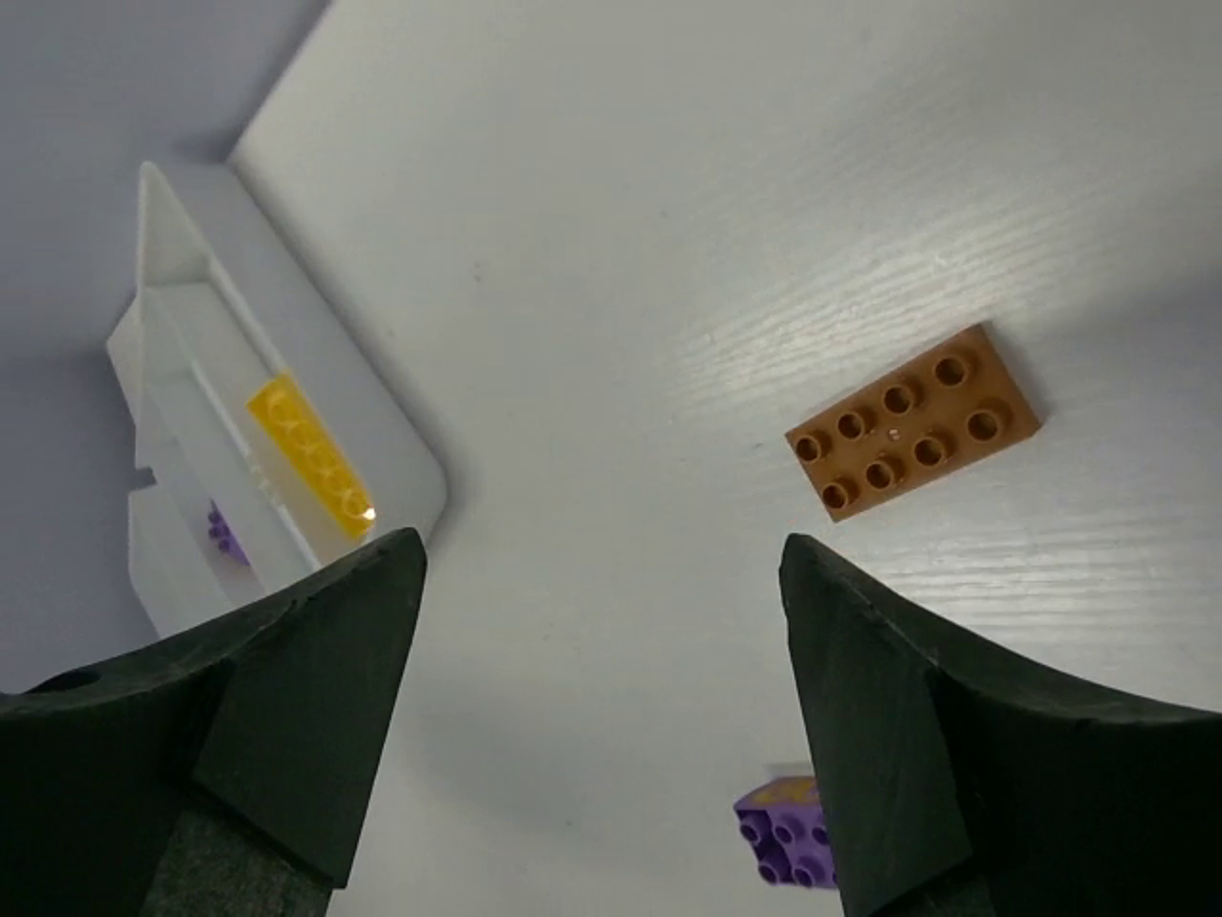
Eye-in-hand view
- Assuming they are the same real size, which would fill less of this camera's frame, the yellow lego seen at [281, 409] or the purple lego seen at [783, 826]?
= the yellow lego
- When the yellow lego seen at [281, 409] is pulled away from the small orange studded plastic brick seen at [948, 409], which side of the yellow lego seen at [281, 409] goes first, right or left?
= left
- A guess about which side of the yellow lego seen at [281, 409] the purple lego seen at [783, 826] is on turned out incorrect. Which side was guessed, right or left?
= left
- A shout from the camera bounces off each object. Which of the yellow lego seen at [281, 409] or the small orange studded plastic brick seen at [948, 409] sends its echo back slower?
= the yellow lego
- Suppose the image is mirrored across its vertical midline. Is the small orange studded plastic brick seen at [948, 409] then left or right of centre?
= left
